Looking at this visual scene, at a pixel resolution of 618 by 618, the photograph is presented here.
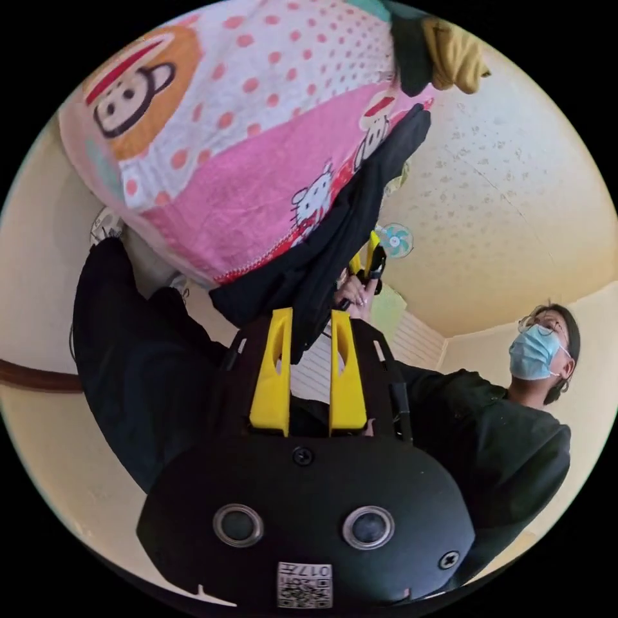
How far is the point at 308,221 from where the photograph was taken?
26.2cm

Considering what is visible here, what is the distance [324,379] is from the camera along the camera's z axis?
2517 mm

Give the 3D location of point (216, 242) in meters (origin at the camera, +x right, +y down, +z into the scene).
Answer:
(-0.105, -0.078, 0.170)

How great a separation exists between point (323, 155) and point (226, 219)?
15.1cm

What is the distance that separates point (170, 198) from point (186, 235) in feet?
0.159

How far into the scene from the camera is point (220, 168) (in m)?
0.106

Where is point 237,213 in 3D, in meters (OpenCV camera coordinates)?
(-0.078, -0.104, 0.158)

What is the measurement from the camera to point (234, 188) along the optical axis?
13.3cm

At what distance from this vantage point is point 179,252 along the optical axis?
5.86 inches

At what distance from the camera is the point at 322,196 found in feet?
0.834

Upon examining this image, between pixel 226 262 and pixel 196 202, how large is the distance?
93mm

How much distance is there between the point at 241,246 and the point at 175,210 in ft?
0.320

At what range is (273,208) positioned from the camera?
0.190 metres

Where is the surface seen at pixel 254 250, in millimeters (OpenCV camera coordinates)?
(-76, -83, 217)

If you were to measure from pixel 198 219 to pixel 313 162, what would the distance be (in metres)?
0.153

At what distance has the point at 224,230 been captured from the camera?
0.537 ft

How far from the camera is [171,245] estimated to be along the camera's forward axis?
0.136 m
